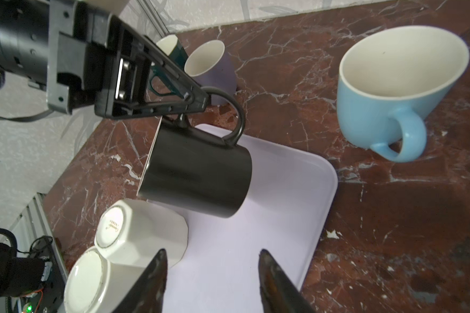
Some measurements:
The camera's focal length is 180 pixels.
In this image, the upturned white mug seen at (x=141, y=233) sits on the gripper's left.
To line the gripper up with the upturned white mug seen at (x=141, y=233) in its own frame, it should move 8.5 centimetres to the left and 8.8 centimetres down.
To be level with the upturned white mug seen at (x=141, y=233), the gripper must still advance 9.0 centimetres.
